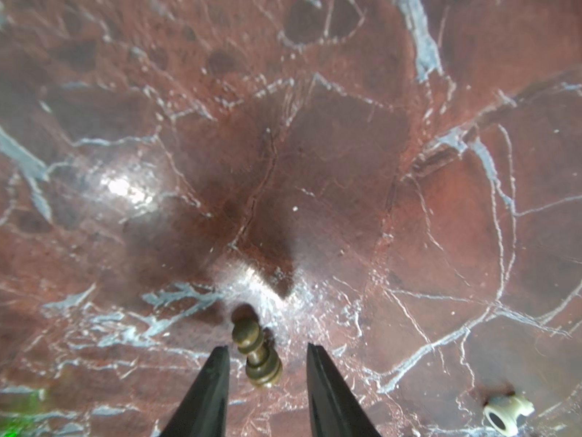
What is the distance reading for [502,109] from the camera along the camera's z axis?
101 millimetres

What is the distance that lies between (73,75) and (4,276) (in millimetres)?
68

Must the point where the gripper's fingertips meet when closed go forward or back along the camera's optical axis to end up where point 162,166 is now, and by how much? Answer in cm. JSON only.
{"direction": "back", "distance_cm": 2.0}

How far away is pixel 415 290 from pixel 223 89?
0.121m

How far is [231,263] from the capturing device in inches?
3.72

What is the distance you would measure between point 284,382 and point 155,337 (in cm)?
7.1

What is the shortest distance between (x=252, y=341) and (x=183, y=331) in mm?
30

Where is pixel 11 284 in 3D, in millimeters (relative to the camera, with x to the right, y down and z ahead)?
(-96, 21, 75)

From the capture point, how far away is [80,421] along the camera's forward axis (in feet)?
0.342

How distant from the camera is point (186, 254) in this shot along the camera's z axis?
88 millimetres

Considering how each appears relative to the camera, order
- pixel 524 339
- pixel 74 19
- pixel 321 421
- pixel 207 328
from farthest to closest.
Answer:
pixel 524 339, pixel 207 328, pixel 321 421, pixel 74 19

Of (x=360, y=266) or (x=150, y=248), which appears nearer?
(x=150, y=248)

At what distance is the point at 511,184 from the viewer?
0.386ft

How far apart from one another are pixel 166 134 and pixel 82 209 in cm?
3.6

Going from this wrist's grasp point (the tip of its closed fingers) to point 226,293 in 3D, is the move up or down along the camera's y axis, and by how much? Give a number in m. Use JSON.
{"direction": "up", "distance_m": 0.021}

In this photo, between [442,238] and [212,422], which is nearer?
[212,422]

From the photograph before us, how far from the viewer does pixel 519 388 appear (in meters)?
0.197

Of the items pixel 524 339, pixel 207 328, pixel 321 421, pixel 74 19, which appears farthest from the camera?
pixel 524 339

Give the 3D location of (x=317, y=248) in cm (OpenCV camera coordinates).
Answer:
(1.1, 1.2, 10.3)

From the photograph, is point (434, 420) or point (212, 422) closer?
point (212, 422)

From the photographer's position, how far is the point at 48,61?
58mm

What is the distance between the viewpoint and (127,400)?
0.107 m

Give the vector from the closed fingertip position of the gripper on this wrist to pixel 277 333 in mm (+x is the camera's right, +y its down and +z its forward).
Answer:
(3, 0, 20)

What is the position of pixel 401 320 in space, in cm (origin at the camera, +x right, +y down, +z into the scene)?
(5.6, 5.0, 13.4)

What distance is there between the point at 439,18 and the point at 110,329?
15.6cm

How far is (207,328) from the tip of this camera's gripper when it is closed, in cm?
2.9

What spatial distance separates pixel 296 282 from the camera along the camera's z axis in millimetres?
107
